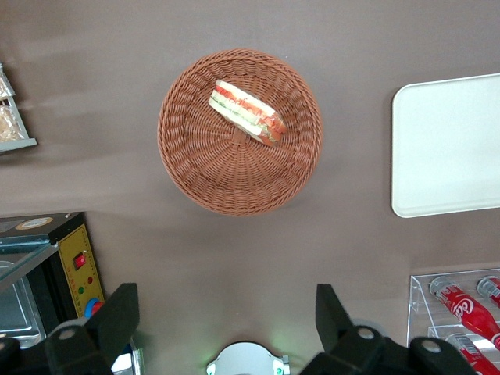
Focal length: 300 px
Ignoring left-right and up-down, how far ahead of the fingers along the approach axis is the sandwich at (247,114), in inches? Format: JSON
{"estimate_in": 13.0}
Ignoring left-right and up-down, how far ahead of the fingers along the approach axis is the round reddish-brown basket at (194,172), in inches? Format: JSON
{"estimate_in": 17.2}
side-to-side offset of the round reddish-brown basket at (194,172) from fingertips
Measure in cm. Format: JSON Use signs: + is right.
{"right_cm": -9.7}
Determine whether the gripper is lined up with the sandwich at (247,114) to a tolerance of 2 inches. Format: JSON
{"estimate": false}
